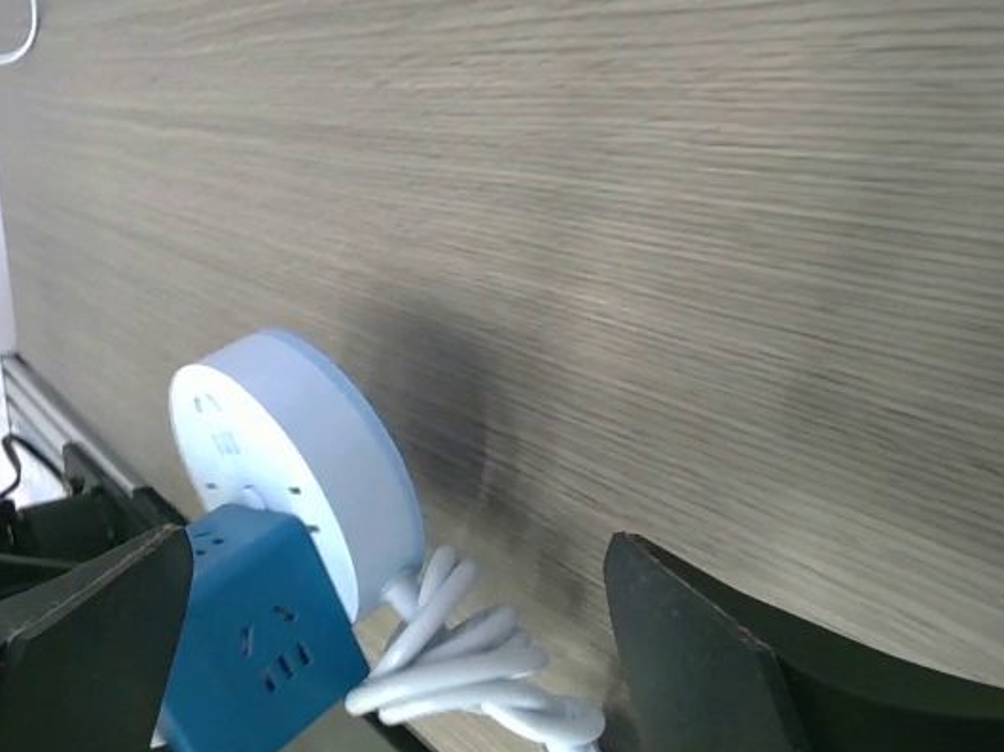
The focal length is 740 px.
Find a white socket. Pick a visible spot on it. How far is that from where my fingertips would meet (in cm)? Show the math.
Where the fingertips would meet: pixel (394, 543), depth ~ 14.9 cm
White socket: pixel (277, 434), depth ~ 20.5 cm
Forward = object depth - fingertip depth = 20.5 - 14.9 = 5.6 cm
Right of the fingertips ~ -3.3 cm
Down from the fingertips ~ -2.3 cm
Distance = sqrt(forward**2 + right**2 + down**2) = sqrt(5.6**2 + (-3.3)**2 + (-2.3)**2) = 6.9 cm
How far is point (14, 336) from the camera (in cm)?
74.4
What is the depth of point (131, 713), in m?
0.12
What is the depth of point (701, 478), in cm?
19.4
